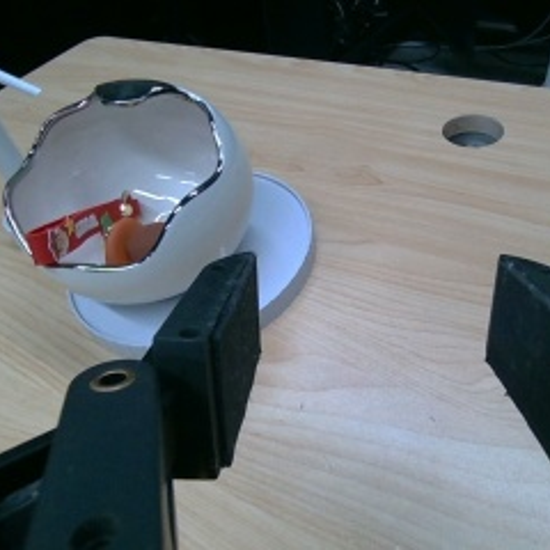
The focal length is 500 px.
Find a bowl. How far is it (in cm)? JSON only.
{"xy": [136, 163], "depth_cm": 33.1}
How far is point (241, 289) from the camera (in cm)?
9.0
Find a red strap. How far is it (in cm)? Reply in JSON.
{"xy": [60, 234], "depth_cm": 26.1}
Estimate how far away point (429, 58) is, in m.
1.821
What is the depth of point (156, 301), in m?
0.308
